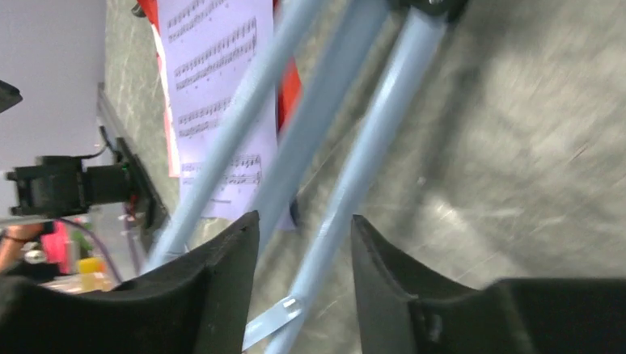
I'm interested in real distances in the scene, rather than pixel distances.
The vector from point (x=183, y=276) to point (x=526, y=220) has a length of 12.9 cm.
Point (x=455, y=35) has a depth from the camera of 15.4 cm.
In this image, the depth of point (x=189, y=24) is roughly 35.3 cm.
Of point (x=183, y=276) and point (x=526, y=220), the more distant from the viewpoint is point (x=526, y=220).
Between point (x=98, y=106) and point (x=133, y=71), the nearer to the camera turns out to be point (x=133, y=71).
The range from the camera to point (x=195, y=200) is 16.5 cm.
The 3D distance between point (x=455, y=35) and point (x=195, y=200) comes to 14.0 cm.
